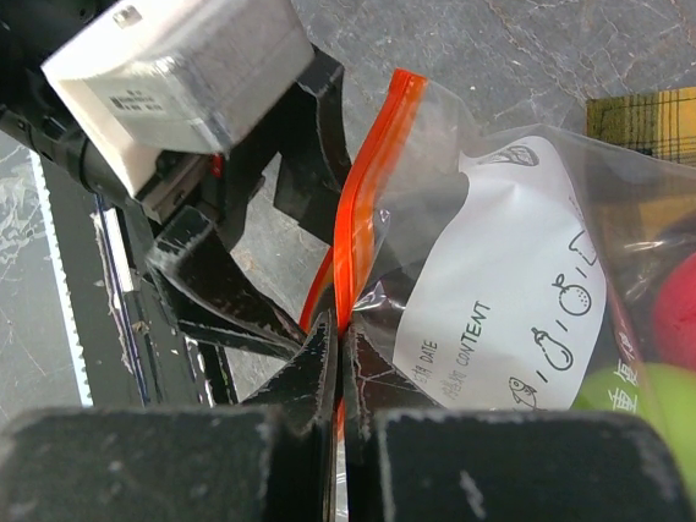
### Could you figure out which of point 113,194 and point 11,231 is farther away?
Between point 113,194 and point 11,231, the object deeper in the scene is point 11,231.

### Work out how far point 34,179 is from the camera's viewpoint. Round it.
Seen from the camera, point 34,179 lies at a depth of 16 inches.

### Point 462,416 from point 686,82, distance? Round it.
Measured point to point, point 462,416 and point 686,82 are 11 inches apart.

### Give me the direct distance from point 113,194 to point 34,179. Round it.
Taking depth into account, point 113,194 and point 34,179 are 12 inches apart.

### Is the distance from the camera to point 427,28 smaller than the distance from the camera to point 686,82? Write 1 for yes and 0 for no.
0

